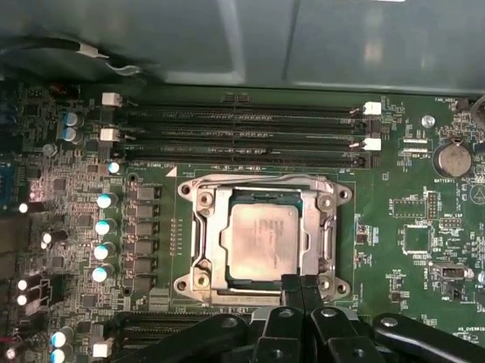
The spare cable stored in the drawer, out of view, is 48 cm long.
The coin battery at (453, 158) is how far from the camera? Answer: 8.1 in
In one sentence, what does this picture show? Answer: It shows a black gripper over a green computer motherboard with a processor seated in its socket.
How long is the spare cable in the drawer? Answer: 48 cm
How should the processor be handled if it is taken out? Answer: Gently, by its edges.
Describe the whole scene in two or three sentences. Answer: A green computer motherboard is seen from above, with a square metal processor held in a metal socket frame near the middle. Long dark memory slots run above and below the socket, and small electronic parts are scattered across the board. A black gripper reaches in from the bottom edge, and a smooth grey-blue panel lies along the top.
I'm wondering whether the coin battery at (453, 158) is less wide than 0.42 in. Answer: nope
